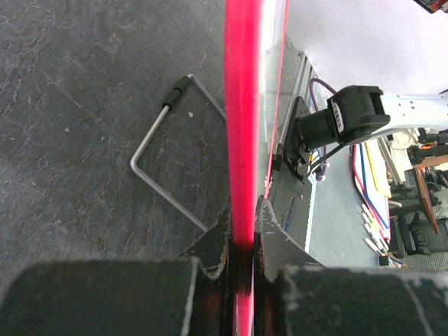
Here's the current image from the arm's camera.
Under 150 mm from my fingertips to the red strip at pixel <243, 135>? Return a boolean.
True
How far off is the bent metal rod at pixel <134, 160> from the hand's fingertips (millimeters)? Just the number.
137
